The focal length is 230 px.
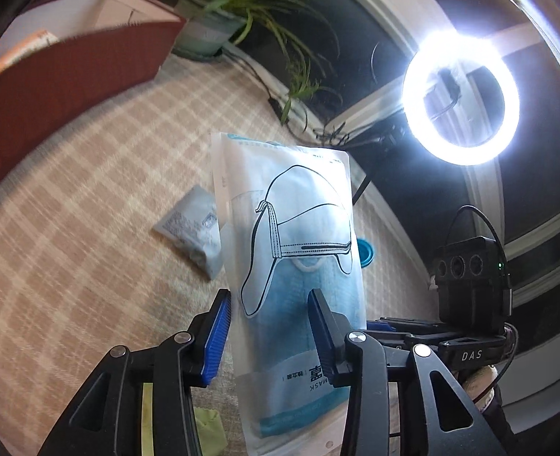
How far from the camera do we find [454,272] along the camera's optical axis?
14.8cm

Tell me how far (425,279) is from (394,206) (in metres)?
0.49

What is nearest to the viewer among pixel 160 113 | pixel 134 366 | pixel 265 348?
pixel 134 366

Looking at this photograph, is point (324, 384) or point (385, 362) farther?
point (324, 384)

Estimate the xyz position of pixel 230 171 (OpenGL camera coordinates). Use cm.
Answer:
(-3.0, 3.5, -13.3)

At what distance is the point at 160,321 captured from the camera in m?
0.14

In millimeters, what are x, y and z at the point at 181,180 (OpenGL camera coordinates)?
(-98, 48, -207)

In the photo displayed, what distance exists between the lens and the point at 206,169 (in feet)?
0.77

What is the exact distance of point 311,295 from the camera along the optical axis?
0.12m

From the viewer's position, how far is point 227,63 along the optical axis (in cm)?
37.2

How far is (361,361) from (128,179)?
210 millimetres

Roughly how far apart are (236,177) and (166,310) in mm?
115

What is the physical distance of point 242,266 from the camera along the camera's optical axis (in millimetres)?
125

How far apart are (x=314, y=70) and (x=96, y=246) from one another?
0.50 metres

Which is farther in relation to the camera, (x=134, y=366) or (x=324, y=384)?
(x=324, y=384)

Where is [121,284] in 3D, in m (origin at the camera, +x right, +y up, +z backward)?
(-0.117, -0.040, -0.134)

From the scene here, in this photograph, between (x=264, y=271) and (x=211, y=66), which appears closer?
(x=264, y=271)

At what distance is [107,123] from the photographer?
0.16 meters

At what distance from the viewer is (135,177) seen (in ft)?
0.56

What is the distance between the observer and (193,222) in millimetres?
194

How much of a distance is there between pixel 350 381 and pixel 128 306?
153 millimetres

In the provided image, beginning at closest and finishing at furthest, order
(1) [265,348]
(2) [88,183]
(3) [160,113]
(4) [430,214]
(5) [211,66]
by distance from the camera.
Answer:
(1) [265,348], (2) [88,183], (3) [160,113], (5) [211,66], (4) [430,214]

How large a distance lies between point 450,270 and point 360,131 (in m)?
0.40
